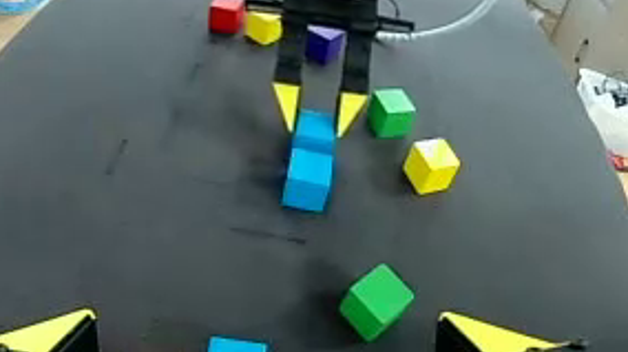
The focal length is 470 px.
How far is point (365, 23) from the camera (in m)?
0.34
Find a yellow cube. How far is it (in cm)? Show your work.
Location: (432, 162)
Edge pixels: (407, 177), (455, 153)
Size in the image = sqrt((455 - 407)^2 + (177 - 153)^2) = 54 px
Physical size: about 4.3 cm
Depth = focal length * physical size / size in the image = 470 * 4.3 / 54 = 37.4 cm
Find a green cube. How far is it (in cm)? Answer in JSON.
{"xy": [379, 295], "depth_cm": 26.0}
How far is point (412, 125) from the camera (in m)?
0.42
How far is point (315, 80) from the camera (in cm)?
45.1
